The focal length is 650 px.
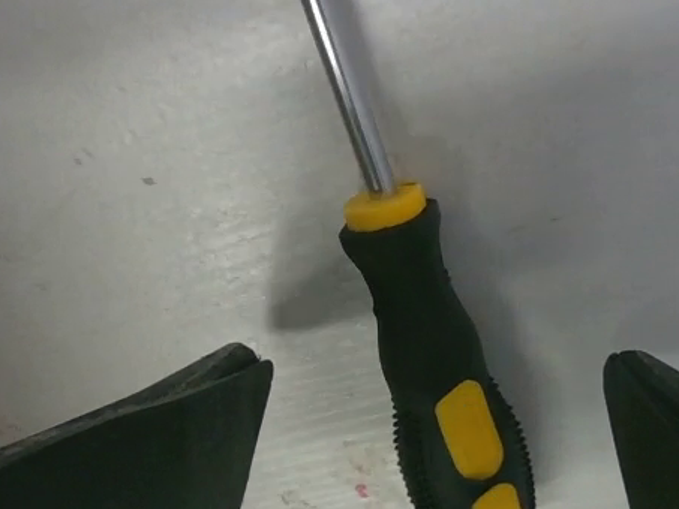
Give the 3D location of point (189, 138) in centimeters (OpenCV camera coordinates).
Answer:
(-3.0, -2.4, 14.3)

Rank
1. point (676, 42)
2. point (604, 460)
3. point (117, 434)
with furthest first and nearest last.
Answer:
point (604, 460) > point (676, 42) > point (117, 434)

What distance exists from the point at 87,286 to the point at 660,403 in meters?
0.131

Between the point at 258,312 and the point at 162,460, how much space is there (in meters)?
0.066

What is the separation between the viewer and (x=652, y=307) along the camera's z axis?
0.458ft

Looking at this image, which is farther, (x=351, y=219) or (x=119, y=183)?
(x=119, y=183)

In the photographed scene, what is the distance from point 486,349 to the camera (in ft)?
0.503

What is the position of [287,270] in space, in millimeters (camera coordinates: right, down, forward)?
(-11, 4, 153)

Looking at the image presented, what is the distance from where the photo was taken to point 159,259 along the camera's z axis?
0.158 metres

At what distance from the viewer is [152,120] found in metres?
0.143

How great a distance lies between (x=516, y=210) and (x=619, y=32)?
0.133 feet

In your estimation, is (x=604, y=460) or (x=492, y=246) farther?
(x=604, y=460)

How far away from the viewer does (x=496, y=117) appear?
0.127 metres

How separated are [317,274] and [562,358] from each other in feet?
0.203

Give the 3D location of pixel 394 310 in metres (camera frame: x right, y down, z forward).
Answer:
(0.012, 0.011, 0.132)

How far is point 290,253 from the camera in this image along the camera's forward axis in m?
0.151

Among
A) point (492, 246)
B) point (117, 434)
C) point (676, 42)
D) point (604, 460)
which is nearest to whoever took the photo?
point (117, 434)

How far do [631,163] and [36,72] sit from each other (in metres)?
0.122

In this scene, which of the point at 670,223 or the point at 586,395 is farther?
the point at 586,395

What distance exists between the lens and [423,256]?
12.8cm

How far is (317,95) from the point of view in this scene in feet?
0.436

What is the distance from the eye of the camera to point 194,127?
141 mm

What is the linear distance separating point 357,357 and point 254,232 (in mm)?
39
